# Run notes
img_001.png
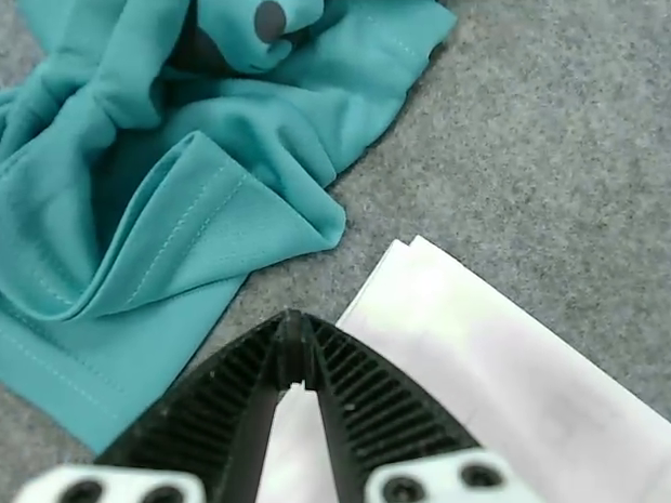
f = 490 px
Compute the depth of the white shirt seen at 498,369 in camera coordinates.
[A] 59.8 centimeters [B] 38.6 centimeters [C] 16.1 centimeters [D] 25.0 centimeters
C
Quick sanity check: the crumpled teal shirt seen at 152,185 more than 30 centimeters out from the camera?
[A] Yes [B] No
B
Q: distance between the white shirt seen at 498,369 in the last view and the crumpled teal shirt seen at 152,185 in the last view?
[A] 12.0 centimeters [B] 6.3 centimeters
A
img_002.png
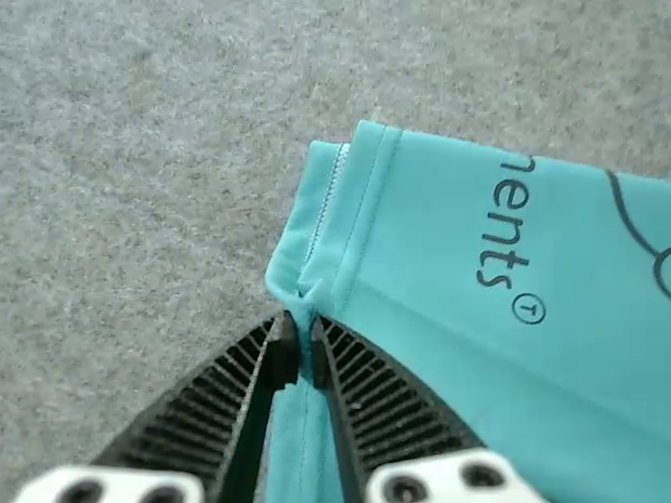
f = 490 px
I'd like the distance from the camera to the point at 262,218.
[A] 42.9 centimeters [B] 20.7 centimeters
B
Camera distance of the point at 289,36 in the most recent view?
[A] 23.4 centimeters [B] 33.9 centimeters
A
